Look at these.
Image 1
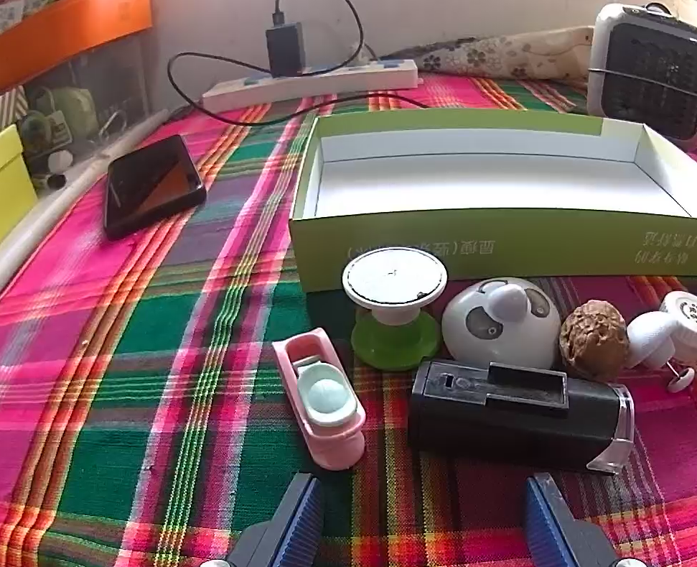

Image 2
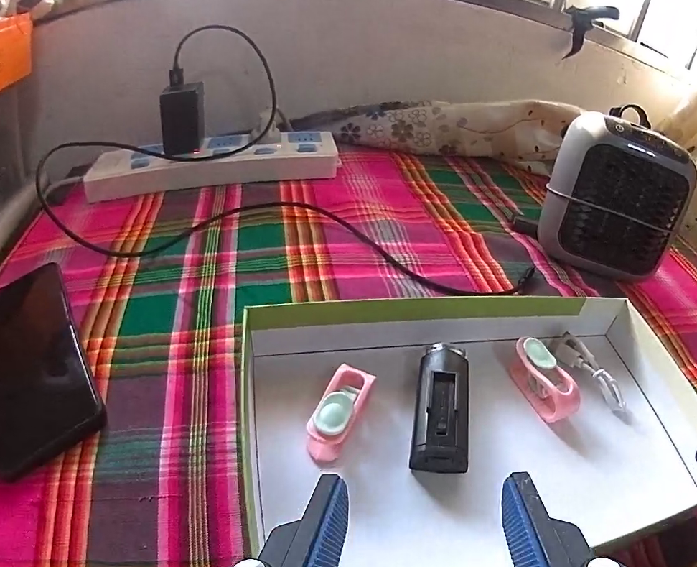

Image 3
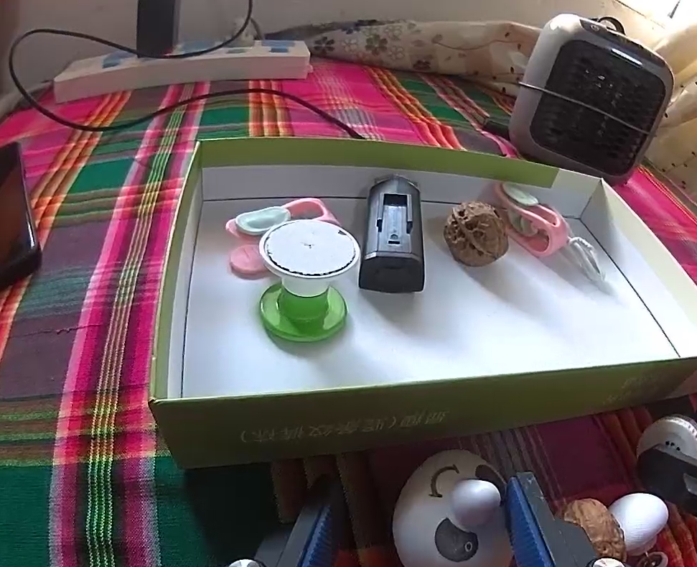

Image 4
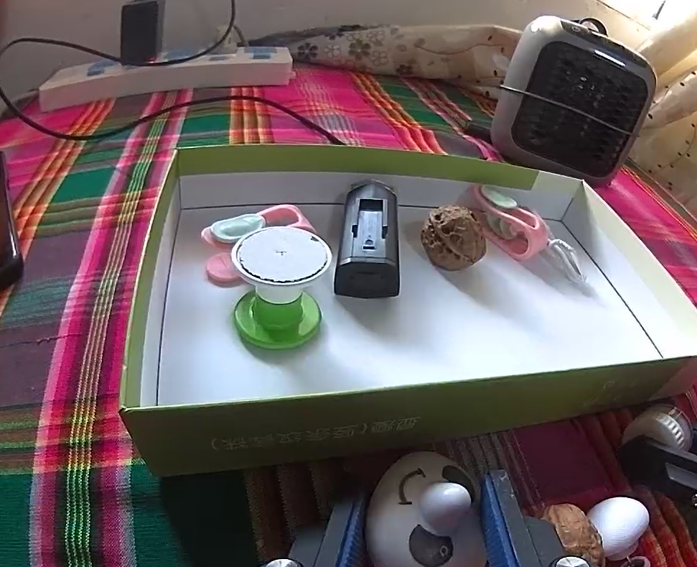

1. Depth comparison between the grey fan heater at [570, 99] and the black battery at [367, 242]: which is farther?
grey fan heater
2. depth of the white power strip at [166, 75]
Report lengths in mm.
360
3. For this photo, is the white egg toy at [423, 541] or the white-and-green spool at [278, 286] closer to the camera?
white egg toy
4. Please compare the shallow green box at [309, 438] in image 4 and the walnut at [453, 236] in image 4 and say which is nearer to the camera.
shallow green box
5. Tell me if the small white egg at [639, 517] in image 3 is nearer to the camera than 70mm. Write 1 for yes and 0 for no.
0
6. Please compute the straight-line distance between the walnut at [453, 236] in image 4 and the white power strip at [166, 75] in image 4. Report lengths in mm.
329
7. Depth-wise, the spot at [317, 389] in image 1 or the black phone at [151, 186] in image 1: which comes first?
spot at [317, 389] in image 1
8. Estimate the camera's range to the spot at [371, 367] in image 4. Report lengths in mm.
158
